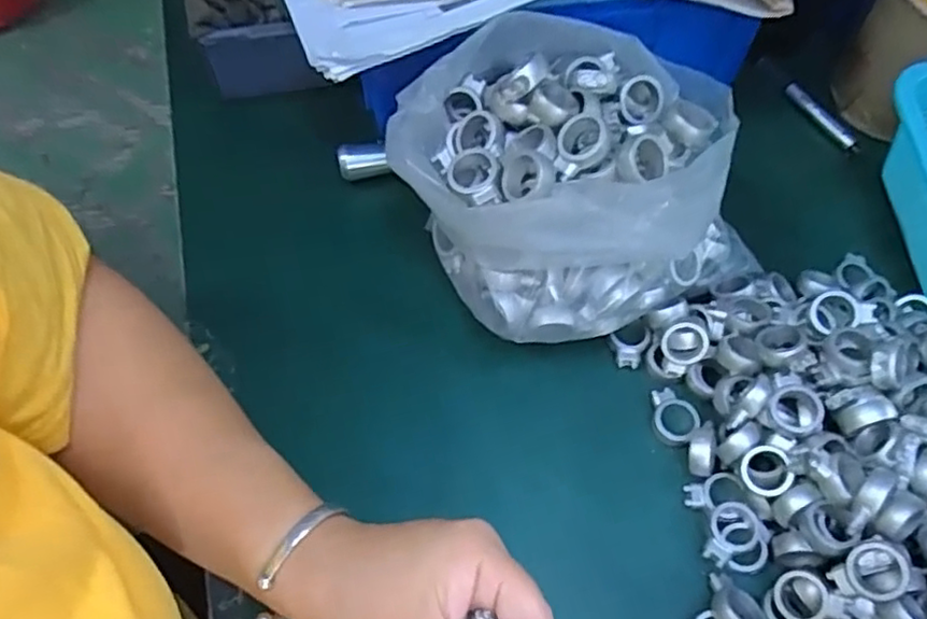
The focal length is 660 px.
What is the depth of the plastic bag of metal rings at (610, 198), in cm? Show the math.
Edges: (384, 148), (734, 148)
True size ≈ 19.7 cm
Size in the image = 734 - 384 = 350 px
Distance from the camera = focal length · true size / size in the image = 660 · 19.7 / 350 = 37.1 cm
